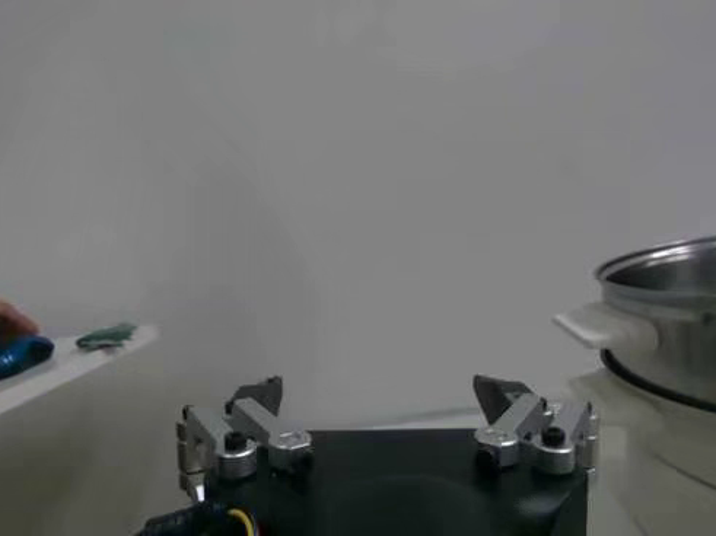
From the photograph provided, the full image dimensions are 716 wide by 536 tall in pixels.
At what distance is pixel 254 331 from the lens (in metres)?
0.68

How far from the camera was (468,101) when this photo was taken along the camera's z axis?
0.63m

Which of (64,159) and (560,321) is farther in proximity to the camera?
(64,159)

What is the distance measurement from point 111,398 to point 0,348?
26.3 cm

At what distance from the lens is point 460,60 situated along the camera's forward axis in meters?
0.62

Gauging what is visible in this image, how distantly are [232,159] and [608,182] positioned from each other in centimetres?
50.3

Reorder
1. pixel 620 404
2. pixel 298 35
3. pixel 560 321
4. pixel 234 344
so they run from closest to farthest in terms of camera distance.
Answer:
pixel 620 404 → pixel 560 321 → pixel 298 35 → pixel 234 344

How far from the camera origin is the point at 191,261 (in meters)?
0.66

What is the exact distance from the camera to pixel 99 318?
0.68 metres

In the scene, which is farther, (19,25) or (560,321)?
(19,25)

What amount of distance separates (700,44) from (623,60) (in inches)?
3.82

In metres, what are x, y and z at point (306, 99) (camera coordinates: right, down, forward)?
(-0.067, -0.221, 0.630)

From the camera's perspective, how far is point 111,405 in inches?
27.38

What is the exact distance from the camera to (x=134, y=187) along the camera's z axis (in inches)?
25.60

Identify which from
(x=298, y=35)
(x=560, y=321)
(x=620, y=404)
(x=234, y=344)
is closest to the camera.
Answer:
(x=620, y=404)

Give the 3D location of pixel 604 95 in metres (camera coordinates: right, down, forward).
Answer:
(0.320, -0.224, 0.622)

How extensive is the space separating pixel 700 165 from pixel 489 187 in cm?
27.8

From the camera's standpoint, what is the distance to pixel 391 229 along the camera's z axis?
2.143 feet

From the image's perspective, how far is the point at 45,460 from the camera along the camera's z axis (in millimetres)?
709

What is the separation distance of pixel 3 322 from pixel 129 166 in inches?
10.37

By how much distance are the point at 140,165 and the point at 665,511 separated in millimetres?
677

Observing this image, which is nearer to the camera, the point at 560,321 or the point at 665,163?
the point at 560,321

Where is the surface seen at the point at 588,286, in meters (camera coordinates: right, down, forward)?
(0.319, 0.025, 0.662)
